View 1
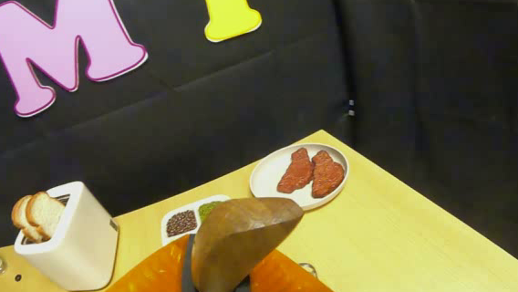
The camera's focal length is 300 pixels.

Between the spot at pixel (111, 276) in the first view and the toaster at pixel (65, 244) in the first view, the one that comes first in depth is the toaster at pixel (65, 244) in the first view.
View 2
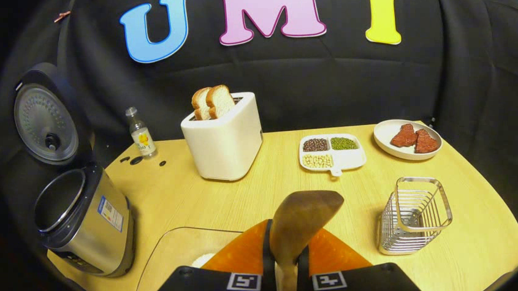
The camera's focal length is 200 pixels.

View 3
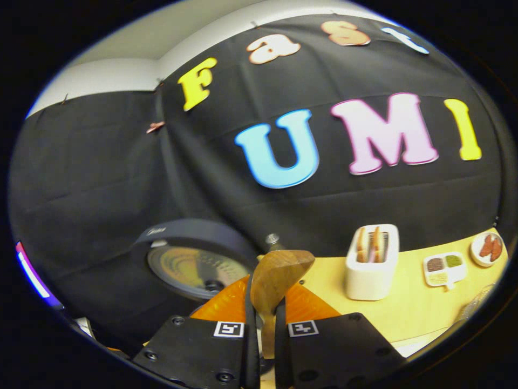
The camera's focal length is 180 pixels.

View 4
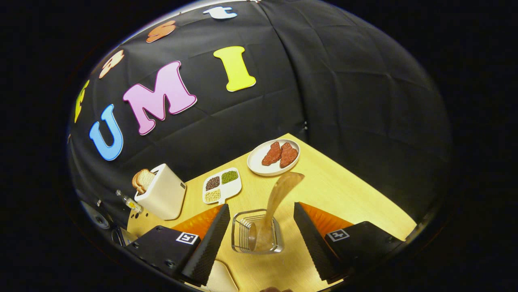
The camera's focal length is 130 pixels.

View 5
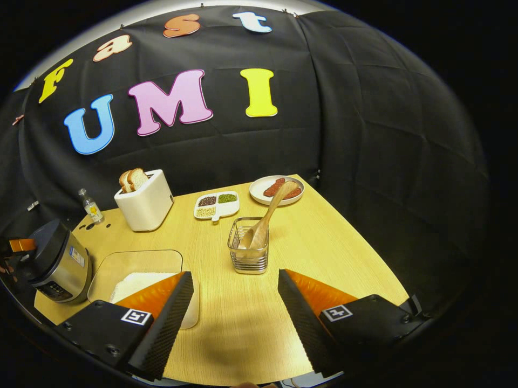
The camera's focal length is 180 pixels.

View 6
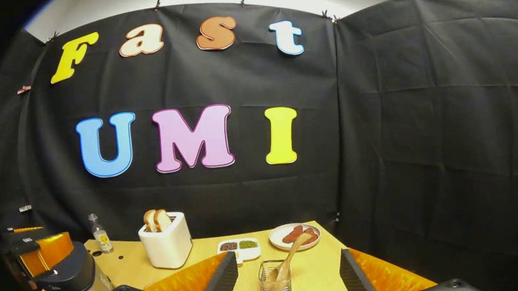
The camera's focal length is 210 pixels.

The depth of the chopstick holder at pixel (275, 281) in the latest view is 36.1 cm.
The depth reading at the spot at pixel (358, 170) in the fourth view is 65.5 cm.
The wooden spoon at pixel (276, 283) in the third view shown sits 8.6 cm from the camera.
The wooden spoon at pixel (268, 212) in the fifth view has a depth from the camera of 32.9 cm.
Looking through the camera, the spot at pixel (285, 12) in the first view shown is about 70.8 cm away.
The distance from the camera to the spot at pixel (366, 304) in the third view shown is 29.3 cm.
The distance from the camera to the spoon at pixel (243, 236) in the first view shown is 8.2 cm.
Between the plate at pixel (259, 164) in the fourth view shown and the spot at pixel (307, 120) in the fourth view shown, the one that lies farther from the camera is the spot at pixel (307, 120) in the fourth view shown.
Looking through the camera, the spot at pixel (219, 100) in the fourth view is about 54.7 cm away.
